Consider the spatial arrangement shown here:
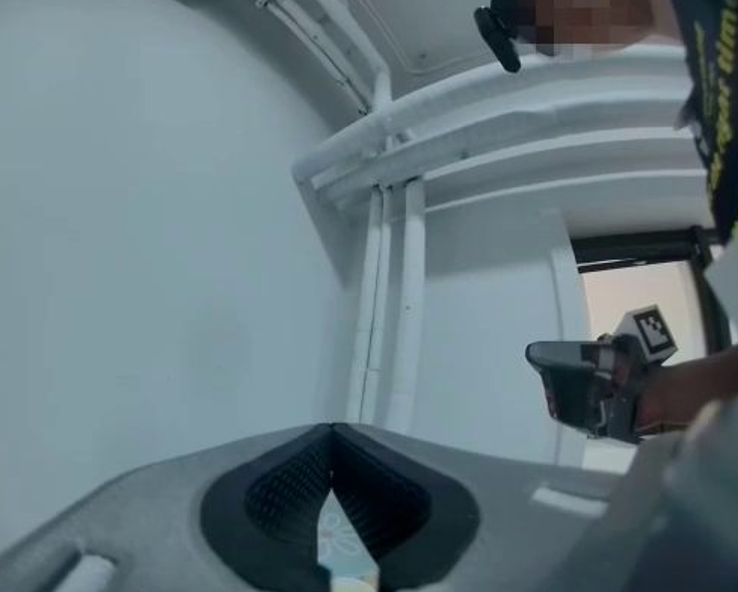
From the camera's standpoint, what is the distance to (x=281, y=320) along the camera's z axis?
92.8 centimetres

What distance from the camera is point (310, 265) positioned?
1.123 m

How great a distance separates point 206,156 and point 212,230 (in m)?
0.317

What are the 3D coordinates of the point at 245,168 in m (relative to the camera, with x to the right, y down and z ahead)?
(-0.516, -0.569, 0.834)

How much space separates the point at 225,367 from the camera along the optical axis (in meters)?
0.682

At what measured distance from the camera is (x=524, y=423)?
27.39 inches

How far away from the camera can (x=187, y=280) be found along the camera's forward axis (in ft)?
1.993

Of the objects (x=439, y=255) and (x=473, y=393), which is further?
(x=439, y=255)

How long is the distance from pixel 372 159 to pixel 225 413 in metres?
1.281

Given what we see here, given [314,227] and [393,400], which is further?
[314,227]

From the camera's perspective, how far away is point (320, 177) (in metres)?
1.240

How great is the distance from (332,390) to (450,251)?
0.912 metres

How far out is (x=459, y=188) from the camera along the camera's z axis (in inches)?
45.75

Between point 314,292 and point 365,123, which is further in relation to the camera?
point 314,292

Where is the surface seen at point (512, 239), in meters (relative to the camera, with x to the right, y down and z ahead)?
(0.648, -0.259, 0.959)

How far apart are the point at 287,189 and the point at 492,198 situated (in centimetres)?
102.5

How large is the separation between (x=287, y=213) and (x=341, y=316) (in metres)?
0.618

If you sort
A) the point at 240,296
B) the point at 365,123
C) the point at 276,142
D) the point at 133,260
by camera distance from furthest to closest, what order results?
the point at 276,142, the point at 365,123, the point at 240,296, the point at 133,260

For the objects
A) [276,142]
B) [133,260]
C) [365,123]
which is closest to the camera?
[133,260]

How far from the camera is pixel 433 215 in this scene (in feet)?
3.996

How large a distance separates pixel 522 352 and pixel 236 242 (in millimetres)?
1182

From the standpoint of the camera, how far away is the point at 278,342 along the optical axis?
901mm

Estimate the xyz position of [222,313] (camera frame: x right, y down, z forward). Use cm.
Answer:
(-51.8, 5.6, 70.3)
